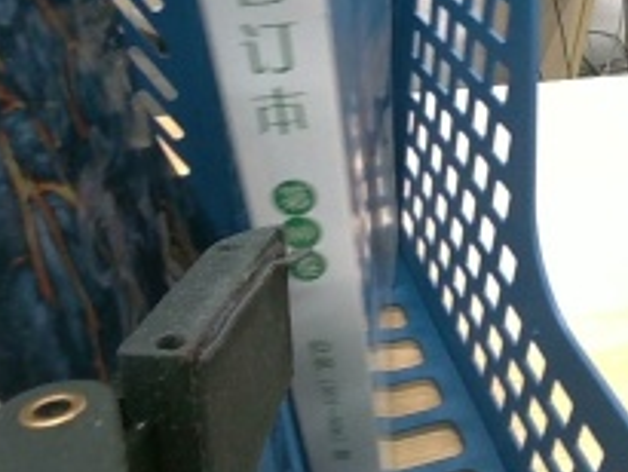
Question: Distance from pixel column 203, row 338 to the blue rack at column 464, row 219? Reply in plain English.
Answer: Between the blue rack at column 464, row 219 and pixel column 203, row 338, the distance is 19.2cm.

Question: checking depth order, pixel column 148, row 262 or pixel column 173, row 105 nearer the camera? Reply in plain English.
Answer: Of pixel column 148, row 262 and pixel column 173, row 105, the lower depth value goes to pixel column 148, row 262.

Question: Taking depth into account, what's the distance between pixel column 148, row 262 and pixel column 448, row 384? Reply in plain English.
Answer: The real-world distance between pixel column 148, row 262 and pixel column 448, row 384 is approximately 12.9cm.

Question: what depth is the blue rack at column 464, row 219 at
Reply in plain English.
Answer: From where the picture was taken, the blue rack at column 464, row 219 is about 25.0cm away.

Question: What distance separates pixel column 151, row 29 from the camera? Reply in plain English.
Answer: Measured from the camera, pixel column 151, row 29 is 27.5cm away.

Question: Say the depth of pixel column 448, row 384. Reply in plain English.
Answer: The z-distance from the camera to pixel column 448, row 384 is 27.4cm.

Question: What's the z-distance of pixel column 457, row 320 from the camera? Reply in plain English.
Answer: Looking through the camera, pixel column 457, row 320 is about 27.2cm away.

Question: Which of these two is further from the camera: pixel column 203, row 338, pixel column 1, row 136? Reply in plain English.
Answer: Depth comparison of pixel column 203, row 338 and pixel column 1, row 136: the farther is pixel column 1, row 136.

